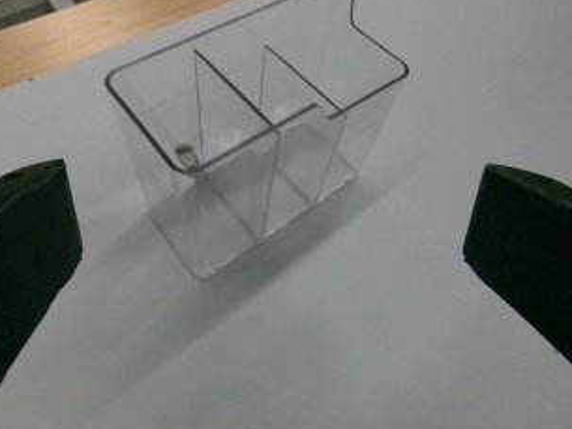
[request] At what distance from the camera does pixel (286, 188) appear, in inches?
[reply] 7.9 inches
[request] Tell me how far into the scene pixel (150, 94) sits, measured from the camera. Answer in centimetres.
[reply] 17.5 centimetres
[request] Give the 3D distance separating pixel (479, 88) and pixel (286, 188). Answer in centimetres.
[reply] 21.7 centimetres
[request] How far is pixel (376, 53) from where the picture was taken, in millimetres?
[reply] 208 millimetres
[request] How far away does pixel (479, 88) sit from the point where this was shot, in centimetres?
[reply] 33.2 centimetres
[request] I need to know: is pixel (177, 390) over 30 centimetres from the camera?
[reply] no
